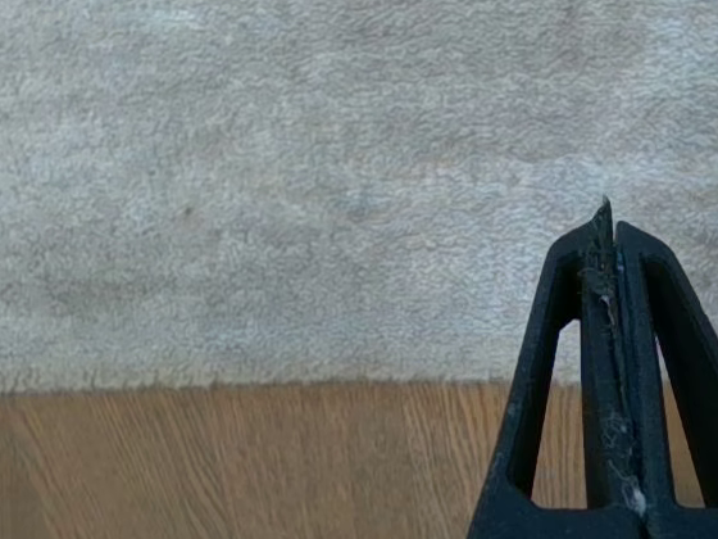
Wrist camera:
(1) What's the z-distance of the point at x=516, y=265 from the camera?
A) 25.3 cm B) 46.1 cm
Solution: B
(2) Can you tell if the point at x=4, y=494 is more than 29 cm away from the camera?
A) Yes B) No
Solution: A
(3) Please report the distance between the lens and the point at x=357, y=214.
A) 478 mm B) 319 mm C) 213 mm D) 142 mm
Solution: A
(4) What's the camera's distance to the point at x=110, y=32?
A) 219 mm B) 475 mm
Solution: B
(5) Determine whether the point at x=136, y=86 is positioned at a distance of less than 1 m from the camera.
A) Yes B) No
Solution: A
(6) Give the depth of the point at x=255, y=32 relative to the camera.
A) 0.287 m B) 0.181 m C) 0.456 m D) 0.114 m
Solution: C
